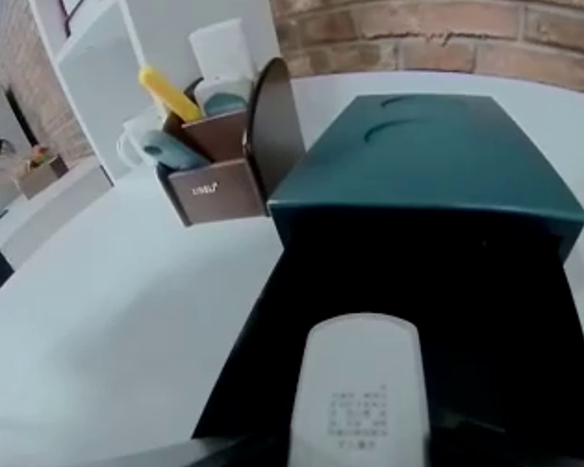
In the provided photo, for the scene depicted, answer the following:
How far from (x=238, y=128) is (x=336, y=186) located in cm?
16.9

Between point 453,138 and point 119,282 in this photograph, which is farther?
point 119,282

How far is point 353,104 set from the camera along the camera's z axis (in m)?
0.280

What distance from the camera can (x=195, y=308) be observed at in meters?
0.211

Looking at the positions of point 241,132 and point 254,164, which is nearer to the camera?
point 254,164

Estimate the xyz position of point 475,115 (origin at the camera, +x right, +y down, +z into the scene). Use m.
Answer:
(0.144, -0.106, 0.199)

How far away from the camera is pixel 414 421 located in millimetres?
71

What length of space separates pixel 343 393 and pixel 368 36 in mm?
519

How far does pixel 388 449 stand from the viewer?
0.066m

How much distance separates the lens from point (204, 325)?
19.7 cm

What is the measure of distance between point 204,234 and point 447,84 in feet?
1.144

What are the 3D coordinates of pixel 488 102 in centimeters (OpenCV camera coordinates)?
(18.4, -14.1, 23.1)

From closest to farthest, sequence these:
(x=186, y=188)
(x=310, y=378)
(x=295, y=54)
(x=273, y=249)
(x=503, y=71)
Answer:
(x=310, y=378)
(x=273, y=249)
(x=186, y=188)
(x=503, y=71)
(x=295, y=54)

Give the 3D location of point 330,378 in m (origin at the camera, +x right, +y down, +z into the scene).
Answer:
(0.012, 0.051, 0.090)

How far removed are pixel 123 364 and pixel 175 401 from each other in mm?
69

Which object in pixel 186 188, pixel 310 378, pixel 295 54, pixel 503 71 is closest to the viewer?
pixel 310 378

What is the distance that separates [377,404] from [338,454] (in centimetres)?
2.1

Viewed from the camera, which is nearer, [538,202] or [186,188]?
[538,202]

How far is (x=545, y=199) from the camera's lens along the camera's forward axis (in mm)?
96

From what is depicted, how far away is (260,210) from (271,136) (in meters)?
0.074

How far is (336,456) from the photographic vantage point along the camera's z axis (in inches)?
2.72

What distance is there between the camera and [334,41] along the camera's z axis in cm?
45.9

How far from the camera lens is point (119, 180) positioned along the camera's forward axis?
1.770 feet
